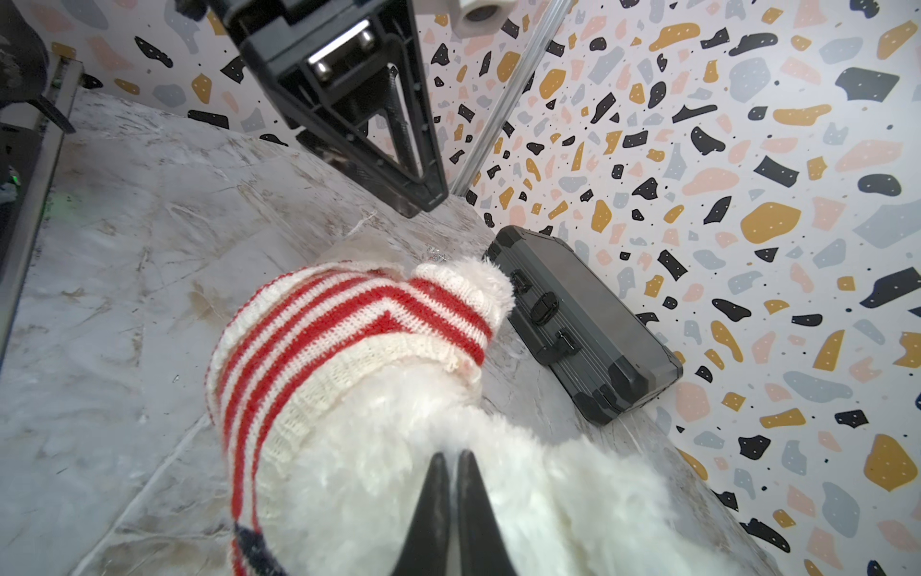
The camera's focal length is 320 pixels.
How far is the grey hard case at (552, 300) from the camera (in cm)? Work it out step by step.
Physical span: about 32.8 cm
Opposite edges: (495, 236), (645, 403)
Span in the image = sqrt((645 - 495)^2 + (403 - 236)^2) = 224 px
Depth = focal length * physical span / span in the image = 320 * 32.8 / 224 = 46.9 cm
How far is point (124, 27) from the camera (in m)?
0.443
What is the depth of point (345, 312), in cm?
12.2
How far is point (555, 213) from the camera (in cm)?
74.3
